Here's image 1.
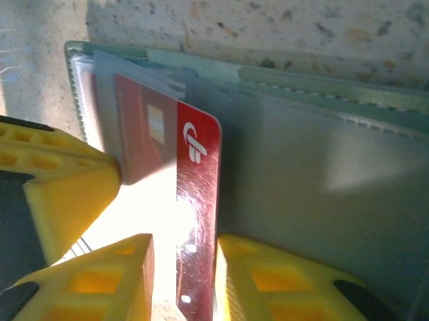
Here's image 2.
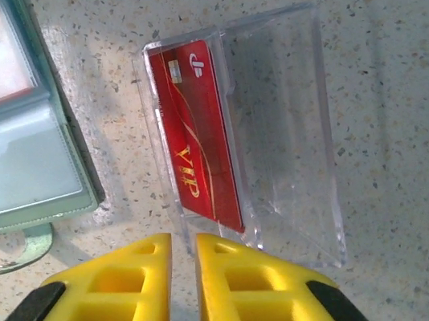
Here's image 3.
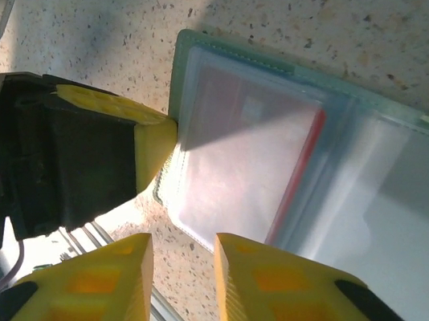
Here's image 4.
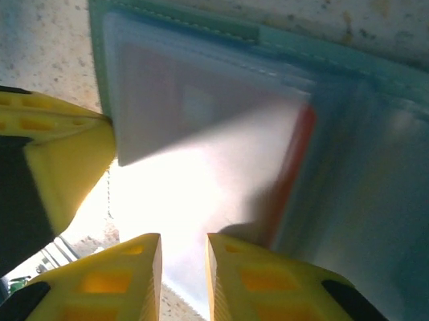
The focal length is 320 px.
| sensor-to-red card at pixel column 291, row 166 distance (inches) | 2.6 |
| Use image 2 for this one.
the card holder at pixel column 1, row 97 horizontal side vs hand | left |
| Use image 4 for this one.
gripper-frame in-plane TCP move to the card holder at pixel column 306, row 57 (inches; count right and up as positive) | 1.0, 2.2 |
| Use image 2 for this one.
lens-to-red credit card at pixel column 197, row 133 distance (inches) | 5.9 |
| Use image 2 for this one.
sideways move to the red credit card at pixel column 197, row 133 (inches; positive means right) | 0.3 |
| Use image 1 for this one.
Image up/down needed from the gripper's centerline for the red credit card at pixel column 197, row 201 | up |
